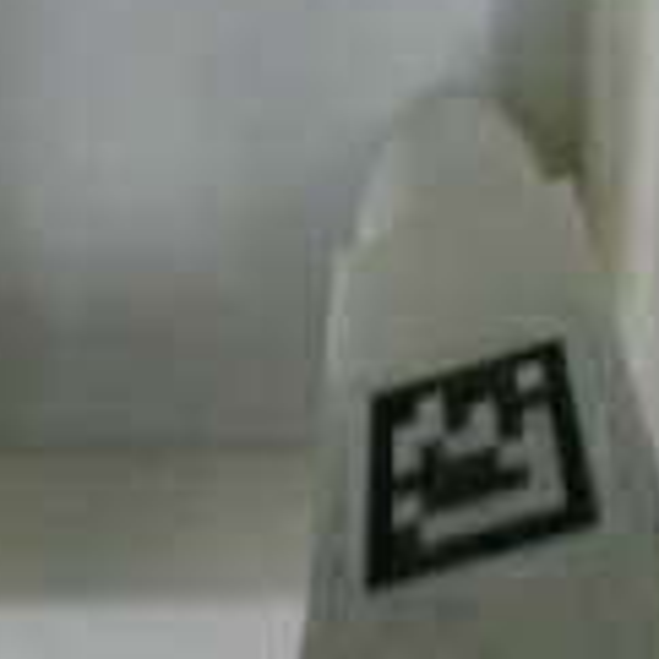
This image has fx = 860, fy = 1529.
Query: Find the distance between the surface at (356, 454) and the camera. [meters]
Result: 0.090
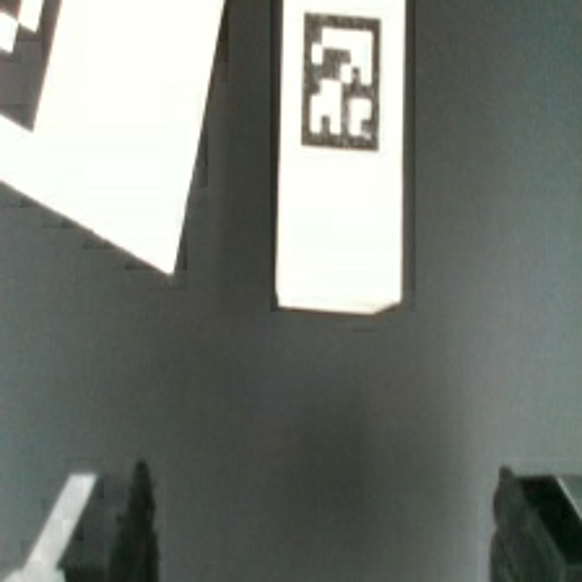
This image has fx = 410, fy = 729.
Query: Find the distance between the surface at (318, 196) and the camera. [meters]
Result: 0.110
